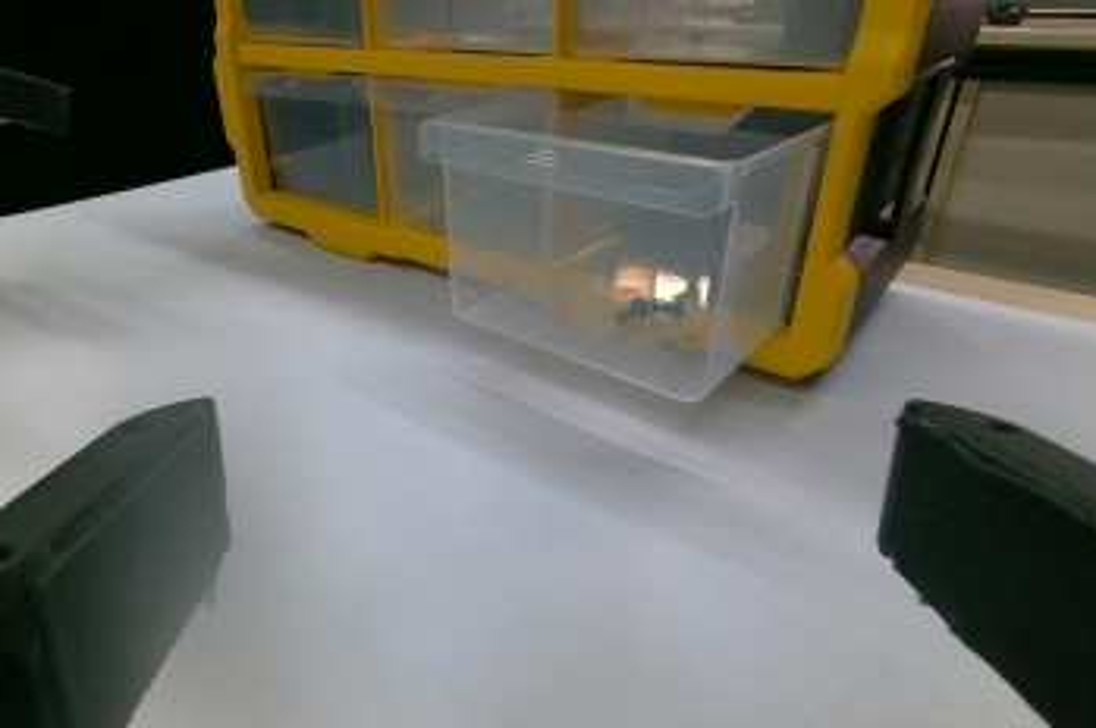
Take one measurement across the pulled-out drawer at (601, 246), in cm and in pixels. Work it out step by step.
Real span ≈ 12.7 cm
Edges: (448, 234), (792, 262)
Apparent span = √((792 − 448)² + (262 − 234)²) = 345 px
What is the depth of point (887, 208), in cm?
29.9
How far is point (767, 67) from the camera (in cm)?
24.3
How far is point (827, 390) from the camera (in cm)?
27.6
